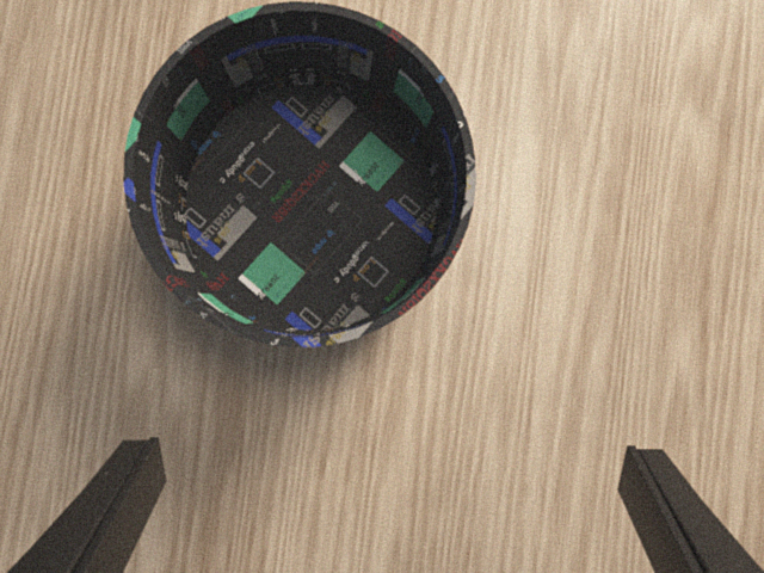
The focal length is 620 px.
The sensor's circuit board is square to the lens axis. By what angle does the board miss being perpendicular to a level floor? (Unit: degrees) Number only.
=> 85
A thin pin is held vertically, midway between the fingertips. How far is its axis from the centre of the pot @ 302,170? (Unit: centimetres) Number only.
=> 8.0
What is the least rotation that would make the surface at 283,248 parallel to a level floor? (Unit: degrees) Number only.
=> 0
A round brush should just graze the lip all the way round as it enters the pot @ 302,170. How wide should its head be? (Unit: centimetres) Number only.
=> 10.2
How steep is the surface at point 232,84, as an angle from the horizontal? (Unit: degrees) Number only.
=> 87
